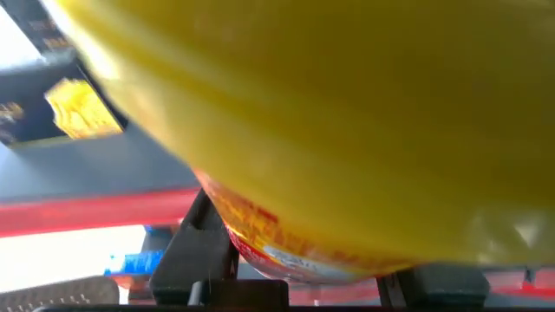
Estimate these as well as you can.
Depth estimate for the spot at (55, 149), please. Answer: Roughly 32.8 cm.
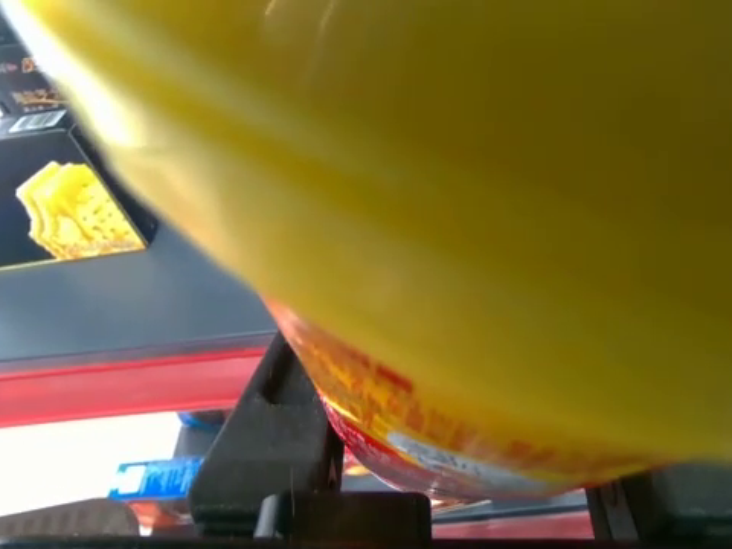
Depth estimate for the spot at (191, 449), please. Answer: Roughly 61.1 cm.
